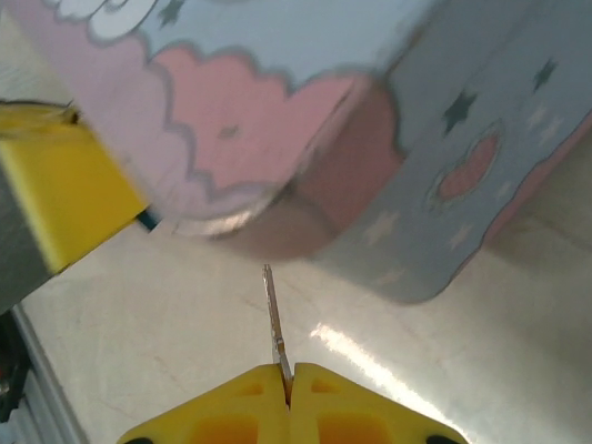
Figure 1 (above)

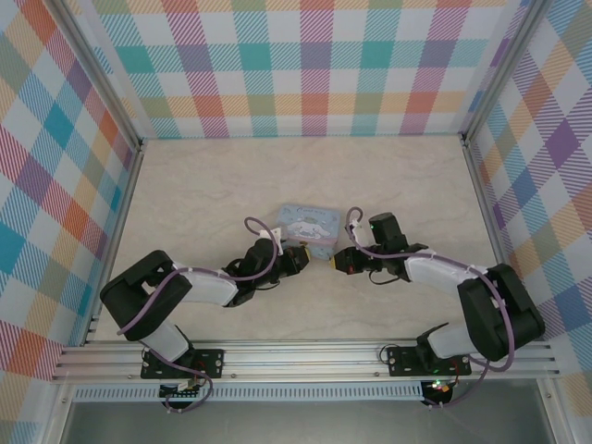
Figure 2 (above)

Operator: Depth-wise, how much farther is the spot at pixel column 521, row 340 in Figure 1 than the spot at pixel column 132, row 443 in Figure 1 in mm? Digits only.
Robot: 58
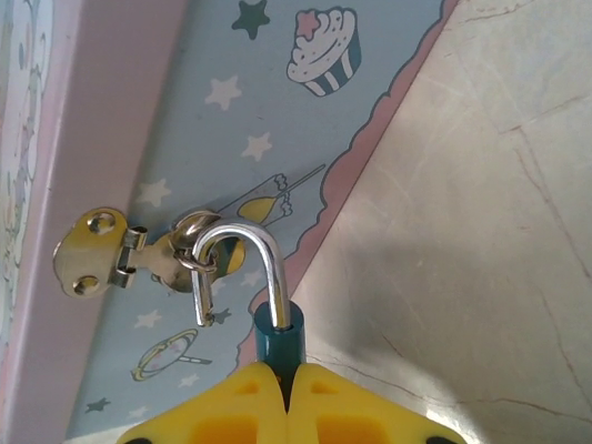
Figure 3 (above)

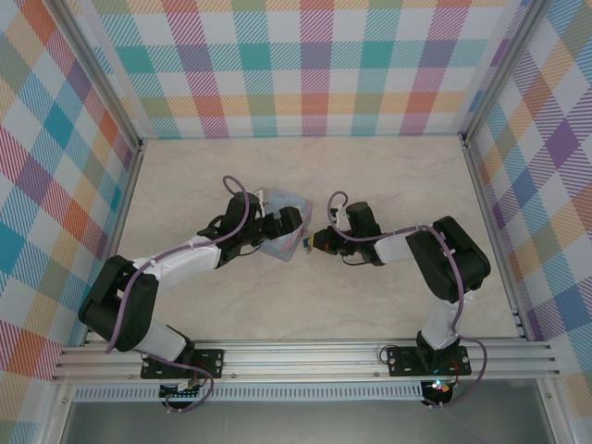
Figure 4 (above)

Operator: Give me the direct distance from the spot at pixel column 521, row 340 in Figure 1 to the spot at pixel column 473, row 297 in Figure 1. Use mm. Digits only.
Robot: 17
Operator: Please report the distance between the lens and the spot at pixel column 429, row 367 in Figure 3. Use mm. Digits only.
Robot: 99
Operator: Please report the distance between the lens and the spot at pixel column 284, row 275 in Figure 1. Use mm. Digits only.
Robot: 177
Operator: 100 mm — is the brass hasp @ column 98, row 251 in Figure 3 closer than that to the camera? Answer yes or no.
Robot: yes
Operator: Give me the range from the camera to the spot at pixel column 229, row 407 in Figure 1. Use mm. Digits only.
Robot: 72
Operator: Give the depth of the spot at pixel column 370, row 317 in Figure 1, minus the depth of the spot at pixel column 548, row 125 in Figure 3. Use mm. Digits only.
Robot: 69
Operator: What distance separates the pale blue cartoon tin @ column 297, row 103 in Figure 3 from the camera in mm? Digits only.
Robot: 88
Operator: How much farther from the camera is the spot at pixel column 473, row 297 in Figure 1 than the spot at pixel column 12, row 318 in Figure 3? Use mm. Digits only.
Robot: 32
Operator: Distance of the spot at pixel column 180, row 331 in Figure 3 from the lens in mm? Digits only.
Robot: 118
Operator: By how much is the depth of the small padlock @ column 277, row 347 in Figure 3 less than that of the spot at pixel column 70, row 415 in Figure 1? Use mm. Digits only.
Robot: 205
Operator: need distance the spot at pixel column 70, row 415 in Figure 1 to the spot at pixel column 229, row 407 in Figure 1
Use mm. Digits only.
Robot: 288
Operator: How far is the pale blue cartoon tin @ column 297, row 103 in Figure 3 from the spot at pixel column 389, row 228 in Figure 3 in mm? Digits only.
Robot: 40
